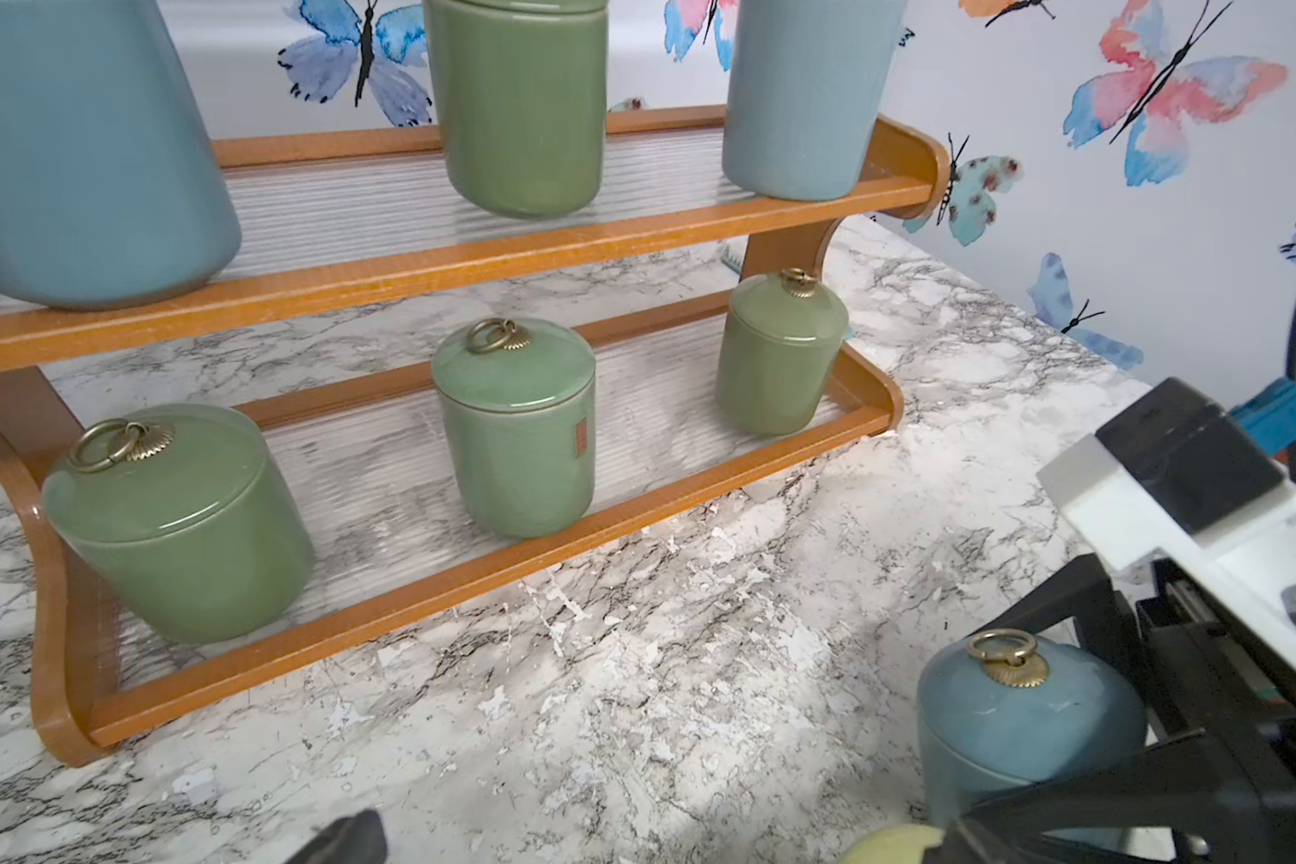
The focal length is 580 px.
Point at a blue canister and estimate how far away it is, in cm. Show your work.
Location: (816, 39)
Endpoints: (731, 79), (880, 97)
Span in pixels = √((880 - 731)² + (97 - 79)²) = 150 px
Real span ≈ 7.4 cm
Distance = focal length · real span / span in pixels = 580 · 7.4 / 150 = 28.6 cm
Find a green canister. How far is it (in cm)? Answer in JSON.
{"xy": [517, 43], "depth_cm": 21.9}
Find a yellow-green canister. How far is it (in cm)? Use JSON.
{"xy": [168, 498], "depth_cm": 22.0}
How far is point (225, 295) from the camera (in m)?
0.198
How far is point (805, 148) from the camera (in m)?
0.293
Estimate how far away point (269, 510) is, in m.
0.249
